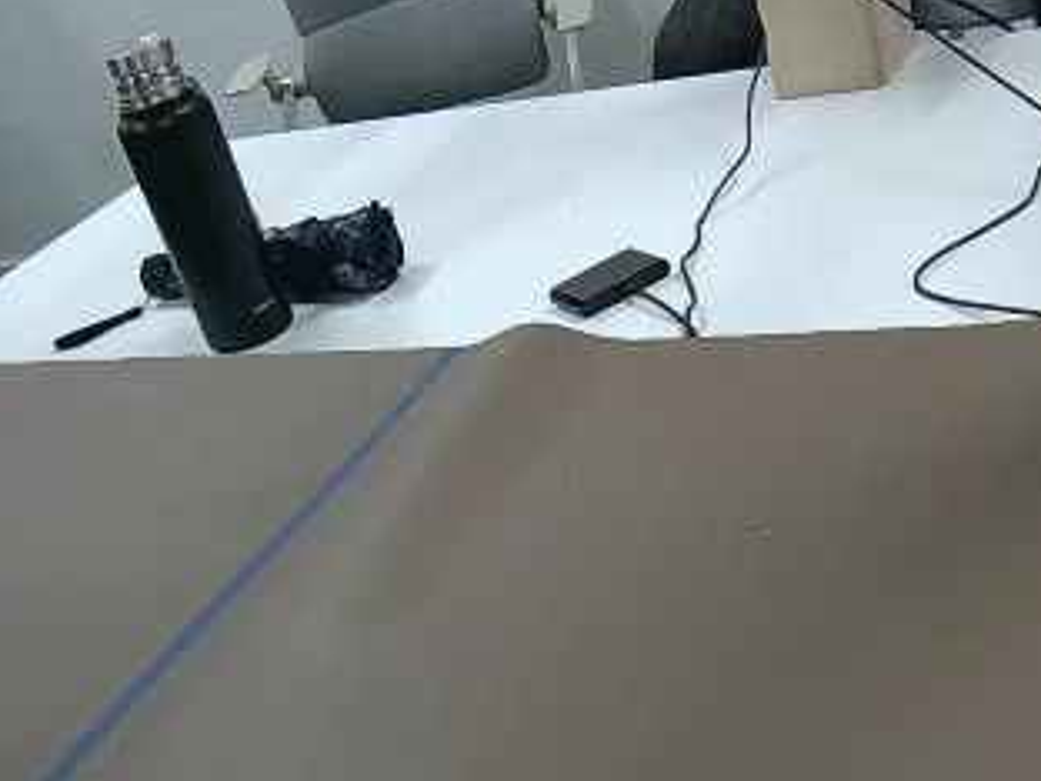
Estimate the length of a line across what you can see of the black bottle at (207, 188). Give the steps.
Actual size ≈ 6.5 cm
Edge pixels: (154, 212), (237, 176)
Apparent size = √((237 − 154)² + (212 − 176)²) = 90 px
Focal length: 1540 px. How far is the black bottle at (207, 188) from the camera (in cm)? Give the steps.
Distance = focal length × actual size ÷ apparent size = 1540 × 6.5 ÷ 90 = 111.2 cm
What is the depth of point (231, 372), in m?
0.866
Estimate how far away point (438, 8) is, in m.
2.559
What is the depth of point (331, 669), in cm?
59.2
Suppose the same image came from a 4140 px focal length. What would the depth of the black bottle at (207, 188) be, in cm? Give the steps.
Distance = focal length × actual size ÷ apparent size = 4140 × 6.5 ÷ 90 = 299.0 cm
